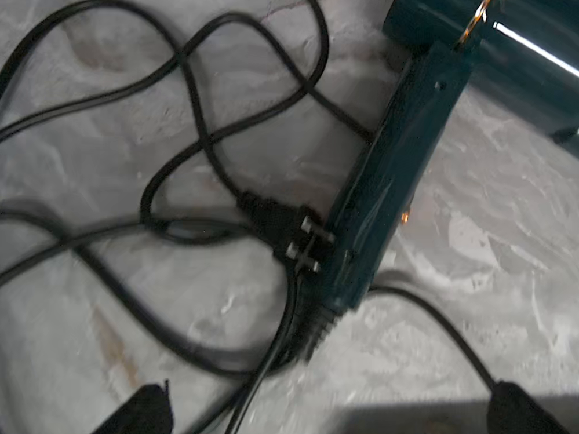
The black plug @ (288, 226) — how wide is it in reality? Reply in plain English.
About 25 millimeters, judging by the image.

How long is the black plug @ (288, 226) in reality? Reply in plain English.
Best guess, 39 millimeters.

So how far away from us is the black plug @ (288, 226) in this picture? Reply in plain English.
Close to 172 millimeters.

